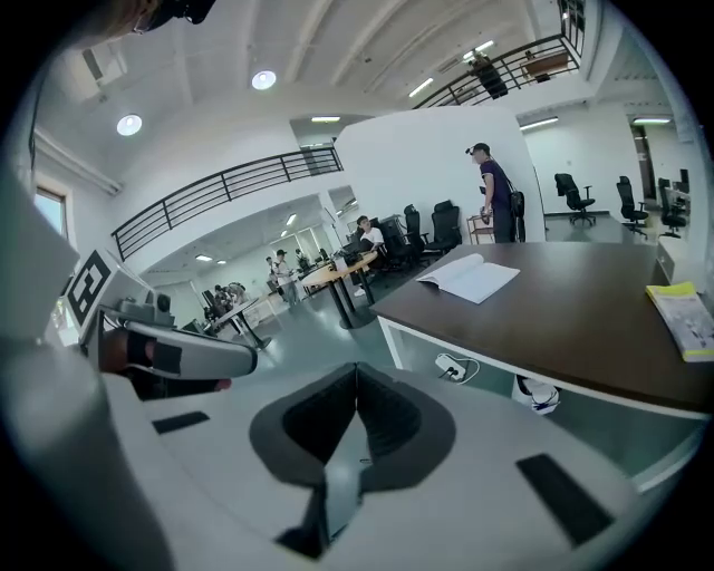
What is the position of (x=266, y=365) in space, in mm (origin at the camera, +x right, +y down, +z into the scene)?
(-1255, 1119, 2035)

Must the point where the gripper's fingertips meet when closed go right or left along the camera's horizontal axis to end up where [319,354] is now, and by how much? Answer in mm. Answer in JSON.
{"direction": "left", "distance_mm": 434}

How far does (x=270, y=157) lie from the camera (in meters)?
3.538

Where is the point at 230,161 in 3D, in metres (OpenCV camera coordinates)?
(-3.239, -3.163, 3.125)

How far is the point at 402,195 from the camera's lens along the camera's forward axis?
337.5cm

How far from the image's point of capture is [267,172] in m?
3.599

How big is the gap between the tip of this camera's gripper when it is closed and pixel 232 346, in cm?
8.8

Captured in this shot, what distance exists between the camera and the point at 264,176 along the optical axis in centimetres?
359.8

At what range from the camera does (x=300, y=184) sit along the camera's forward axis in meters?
3.933

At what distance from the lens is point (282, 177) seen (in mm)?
3843

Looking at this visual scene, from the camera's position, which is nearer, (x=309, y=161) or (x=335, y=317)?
(x=335, y=317)

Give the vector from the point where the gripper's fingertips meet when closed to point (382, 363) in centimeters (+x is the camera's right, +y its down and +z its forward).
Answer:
(23.1, 64.8, 130.4)

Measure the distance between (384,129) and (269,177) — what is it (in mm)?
3023

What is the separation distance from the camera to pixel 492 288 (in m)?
0.483

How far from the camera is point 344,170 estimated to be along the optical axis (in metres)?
4.421

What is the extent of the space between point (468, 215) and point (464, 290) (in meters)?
2.715

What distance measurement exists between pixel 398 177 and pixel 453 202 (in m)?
1.343

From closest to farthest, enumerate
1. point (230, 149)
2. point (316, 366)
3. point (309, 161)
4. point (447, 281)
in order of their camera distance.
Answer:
point (447, 281), point (316, 366), point (230, 149), point (309, 161)

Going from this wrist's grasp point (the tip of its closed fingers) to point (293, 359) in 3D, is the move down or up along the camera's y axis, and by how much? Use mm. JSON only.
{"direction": "down", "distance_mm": 900}

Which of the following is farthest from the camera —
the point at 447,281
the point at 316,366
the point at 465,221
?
the point at 465,221

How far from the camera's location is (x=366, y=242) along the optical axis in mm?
2696

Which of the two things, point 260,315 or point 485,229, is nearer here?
point 485,229

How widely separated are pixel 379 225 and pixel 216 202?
3.864 meters

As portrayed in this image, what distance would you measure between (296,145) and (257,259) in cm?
419.4

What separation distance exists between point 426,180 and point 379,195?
4.491ft

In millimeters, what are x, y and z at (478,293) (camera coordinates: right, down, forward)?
(405, 32, 493)

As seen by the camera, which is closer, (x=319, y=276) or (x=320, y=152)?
(x=319, y=276)
